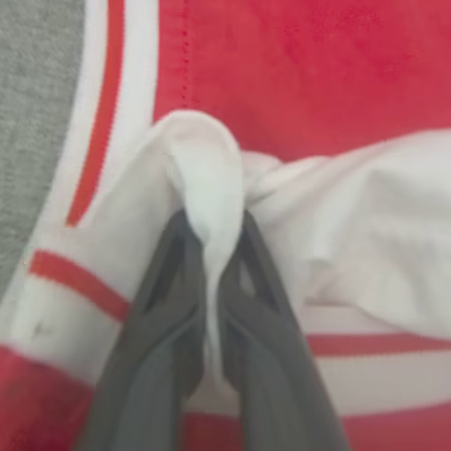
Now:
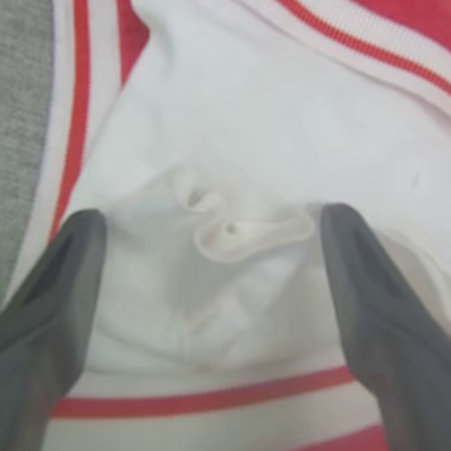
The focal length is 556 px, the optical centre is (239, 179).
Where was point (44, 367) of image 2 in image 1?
on the gripper
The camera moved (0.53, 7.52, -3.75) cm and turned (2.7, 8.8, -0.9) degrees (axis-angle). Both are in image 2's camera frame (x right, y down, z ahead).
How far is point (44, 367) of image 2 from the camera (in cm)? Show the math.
Match in image 1: it moves with the camera, so can't triangulate
Depth ≈ 7.3 cm
